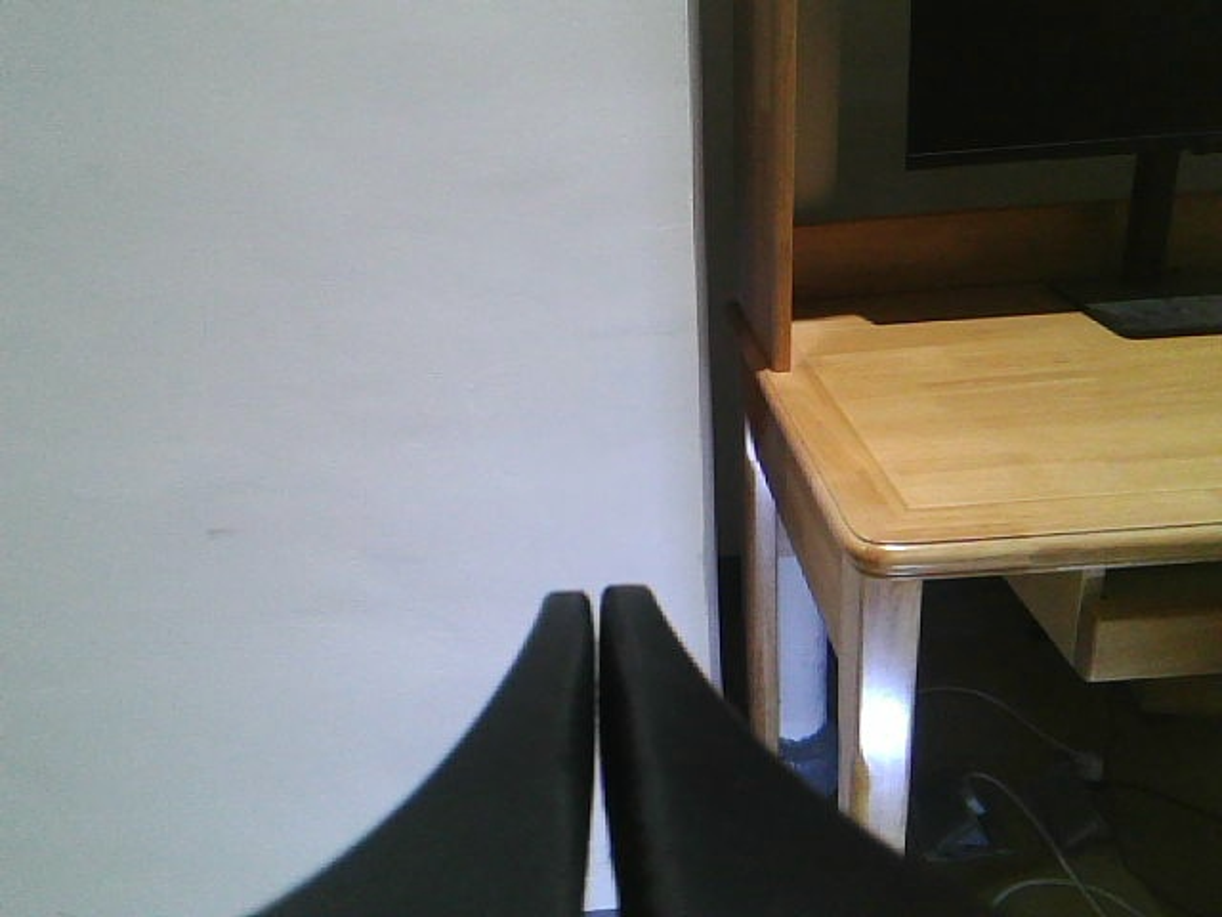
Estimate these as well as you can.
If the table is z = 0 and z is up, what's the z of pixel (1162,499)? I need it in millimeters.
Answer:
It's 0 mm up.
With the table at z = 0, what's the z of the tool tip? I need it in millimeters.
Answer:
The drop is 221 mm.
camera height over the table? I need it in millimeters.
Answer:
The camera is at 296 mm.
